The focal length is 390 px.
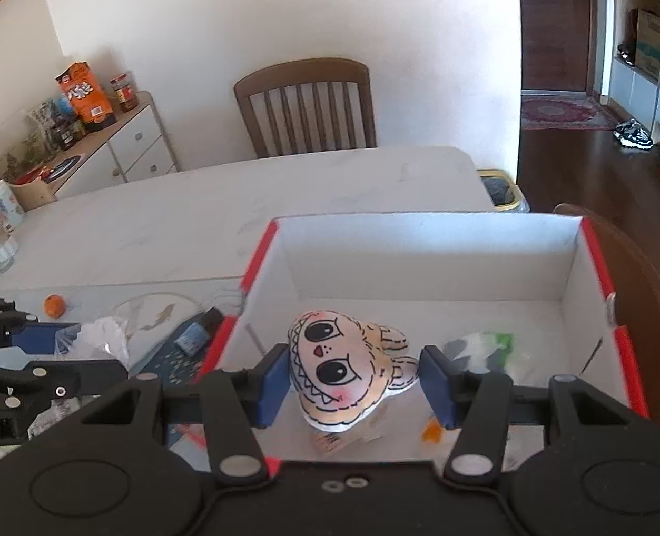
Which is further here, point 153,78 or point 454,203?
point 153,78

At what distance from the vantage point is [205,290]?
1.550 ft

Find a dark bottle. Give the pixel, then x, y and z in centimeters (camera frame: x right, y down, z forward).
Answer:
(200,329), at (-13.7, 6.5, 39.7)

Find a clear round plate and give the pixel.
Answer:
(156, 310)

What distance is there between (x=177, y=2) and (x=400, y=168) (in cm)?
104.0

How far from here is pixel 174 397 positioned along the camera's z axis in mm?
90

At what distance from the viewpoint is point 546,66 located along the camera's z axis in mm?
2332

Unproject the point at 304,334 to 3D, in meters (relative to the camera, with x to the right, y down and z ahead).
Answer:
(-0.010, 0.025, 0.147)

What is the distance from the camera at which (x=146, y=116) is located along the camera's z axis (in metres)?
1.243

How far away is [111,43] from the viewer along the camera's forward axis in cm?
110.7

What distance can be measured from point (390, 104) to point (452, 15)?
1.220 ft

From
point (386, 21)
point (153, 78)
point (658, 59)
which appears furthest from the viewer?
point (658, 59)

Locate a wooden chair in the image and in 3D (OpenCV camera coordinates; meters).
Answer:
(308, 108), at (-0.075, -0.524, 1.217)

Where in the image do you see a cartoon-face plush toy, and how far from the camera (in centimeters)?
[340,366], 13.5 centimeters

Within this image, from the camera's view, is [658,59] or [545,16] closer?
[658,59]

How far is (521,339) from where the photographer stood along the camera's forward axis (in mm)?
329

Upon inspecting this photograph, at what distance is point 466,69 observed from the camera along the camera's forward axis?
108.7 centimetres

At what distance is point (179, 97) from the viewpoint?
126.1 centimetres

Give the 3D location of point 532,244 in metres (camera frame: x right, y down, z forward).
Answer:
(0.176, -0.020, 0.310)

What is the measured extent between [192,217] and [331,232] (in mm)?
340

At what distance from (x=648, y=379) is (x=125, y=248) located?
0.727m
